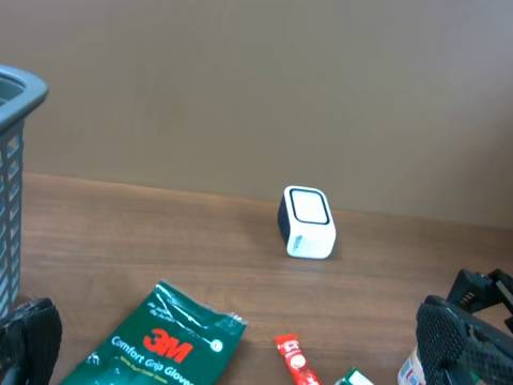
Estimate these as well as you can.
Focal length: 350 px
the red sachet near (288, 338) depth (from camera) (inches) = 18.4
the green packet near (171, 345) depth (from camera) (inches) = 16.0
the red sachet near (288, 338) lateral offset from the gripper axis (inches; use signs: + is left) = -2.5
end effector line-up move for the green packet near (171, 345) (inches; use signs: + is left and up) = [3.2, -10.6]
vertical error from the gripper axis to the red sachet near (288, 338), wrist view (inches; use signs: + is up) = -12.2
